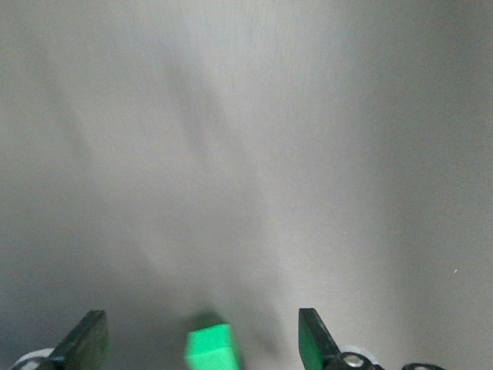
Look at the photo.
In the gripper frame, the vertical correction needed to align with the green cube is 3 inches down.
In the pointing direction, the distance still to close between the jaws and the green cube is 4 inches.
